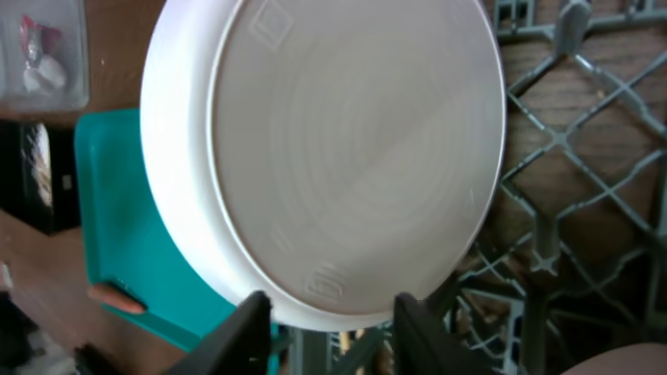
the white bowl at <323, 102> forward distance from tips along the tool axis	4.7cm
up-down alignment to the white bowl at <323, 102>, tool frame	up by 4.9cm
